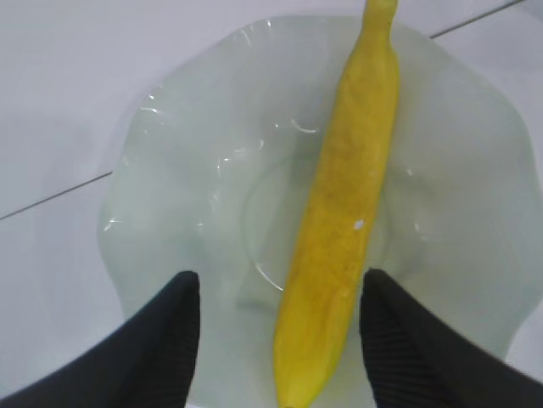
Tell me how far the end effector's fingertips are from the banana. Measure in metres. Round it.
Close to 0.10 meters.
